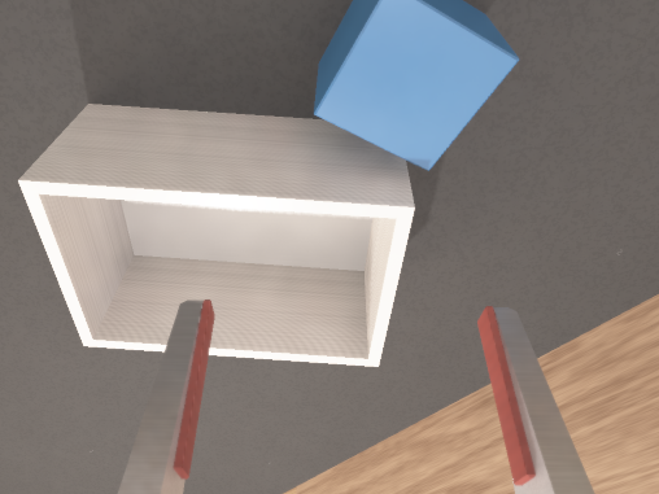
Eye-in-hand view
gap fingertips the bin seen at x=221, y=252 ... 14.5 cm
gap fingertips the cube ... 7.5 cm
gap fingertips pixel x=478, y=283 ... 16.5 cm
gap fingertips pixel x=318, y=310 ... 11.7 cm
gap fingertips pixel x=97, y=262 ... 14.1 cm
